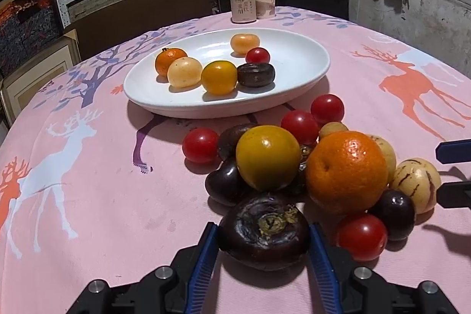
Prompt: Knock the dark purple fruit at (262, 231) into the pale yellow fruit at (417, 178): which way does the pale yellow fruit at (417, 178) go on camera, left or right?
Response: right

Prompt: With x increasing to the right across the image, is the x-coordinate of the dark purple fruit at (262, 231) less than that of the pale yellow fruit at (417, 178)?
Response: yes

